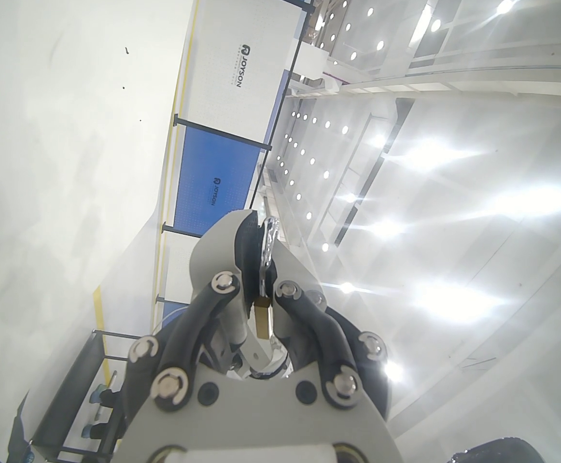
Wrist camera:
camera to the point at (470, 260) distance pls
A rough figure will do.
About 380 cm
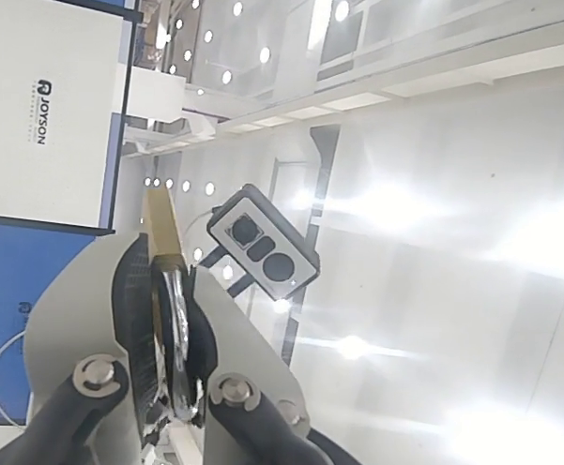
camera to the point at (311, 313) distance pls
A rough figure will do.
About 551 cm
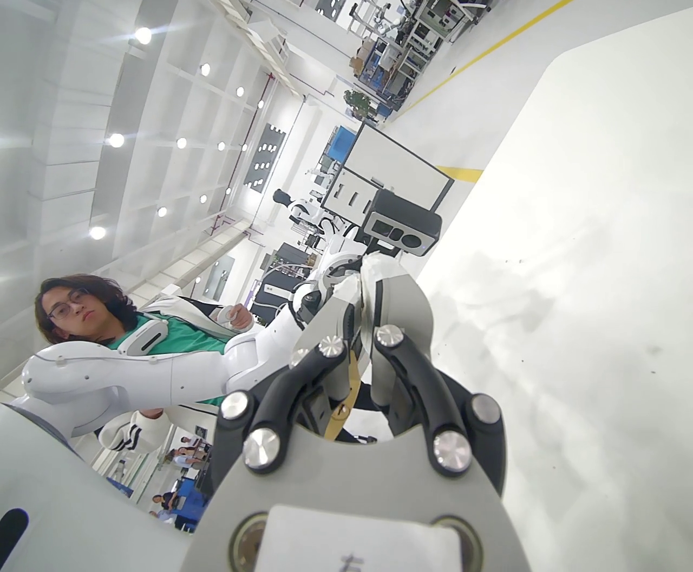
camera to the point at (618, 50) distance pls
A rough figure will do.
About 30 cm
